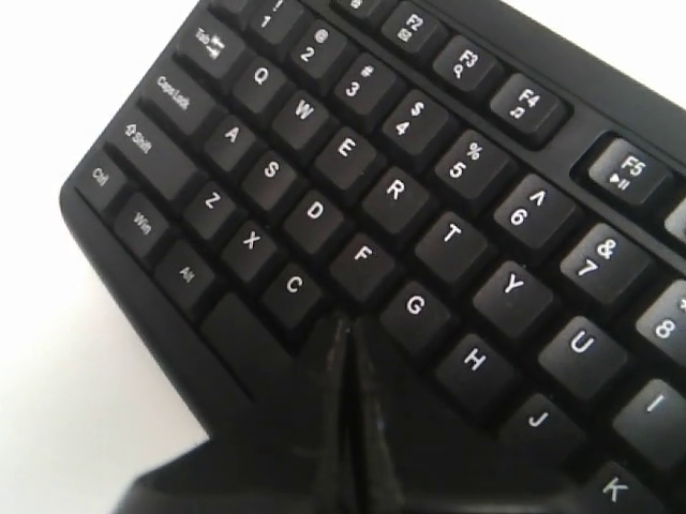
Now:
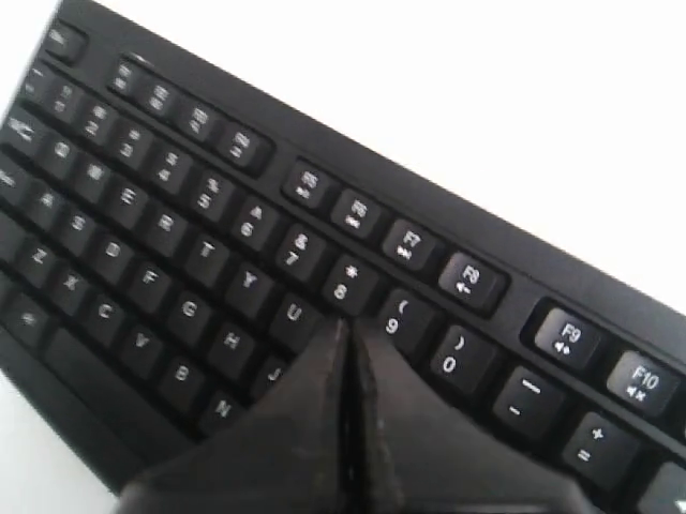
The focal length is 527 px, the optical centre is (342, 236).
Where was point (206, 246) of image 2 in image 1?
[452, 229]
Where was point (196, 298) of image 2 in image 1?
[429, 294]
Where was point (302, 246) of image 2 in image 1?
[608, 256]
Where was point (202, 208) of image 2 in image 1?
[452, 177]
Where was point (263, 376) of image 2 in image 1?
[520, 419]
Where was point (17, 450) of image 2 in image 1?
[143, 423]
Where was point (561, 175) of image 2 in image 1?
out of view
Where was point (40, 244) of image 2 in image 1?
[215, 186]
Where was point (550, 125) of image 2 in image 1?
out of view
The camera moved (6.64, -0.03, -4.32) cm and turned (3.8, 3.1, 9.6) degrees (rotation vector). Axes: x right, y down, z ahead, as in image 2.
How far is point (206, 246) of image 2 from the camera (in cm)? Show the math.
In image 1: (452, 229)
Lens distortion: small
With the camera's turn undone = (452, 229) rotated by (-3.8, -3.1, -9.6) degrees = (423, 248)
Shift in x = 423 - 206 = 217 px
Pixels from centre = 423 - 342 = 81 px
Depth = (focal length · move right - pixels from centre · move ahead) / shift = (527 · 6.64 - 81 · (-4.32)) / 217 = (3499.28 - (-349.92)) / 217 = 3849.2 / 217 = 17.7 cm
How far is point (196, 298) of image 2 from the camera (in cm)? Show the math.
In image 1: (429, 294)
Lens distortion: small
With the camera's turn undone = (429, 294) rotated by (-3.8, -3.1, -9.6) degrees = (412, 316)
Shift in x = 412 - 196 = 216 px
Pixels from centre = 412 - 342 = 70 px
Depth = (focal length · move right - pixels from centre · move ahead) / shift = (527 · 6.64 - 70 · (-4.32)) / 216 = (3499.28 - (-302.4)) / 216 = 3801.68 / 216 = 17.6 cm
